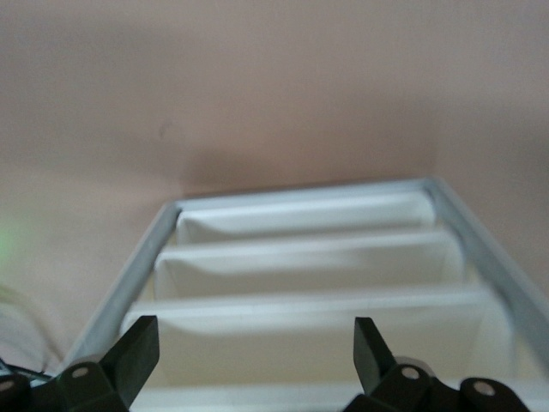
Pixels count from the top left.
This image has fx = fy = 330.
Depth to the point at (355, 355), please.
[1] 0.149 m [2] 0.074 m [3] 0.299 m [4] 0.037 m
1

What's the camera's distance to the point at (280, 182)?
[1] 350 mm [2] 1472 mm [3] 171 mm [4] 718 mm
1

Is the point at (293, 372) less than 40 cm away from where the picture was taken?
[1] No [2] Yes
2

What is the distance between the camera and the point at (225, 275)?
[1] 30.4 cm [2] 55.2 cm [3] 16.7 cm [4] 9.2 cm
1

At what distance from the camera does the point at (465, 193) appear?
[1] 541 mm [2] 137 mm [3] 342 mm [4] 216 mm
3

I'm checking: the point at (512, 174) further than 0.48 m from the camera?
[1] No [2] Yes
1

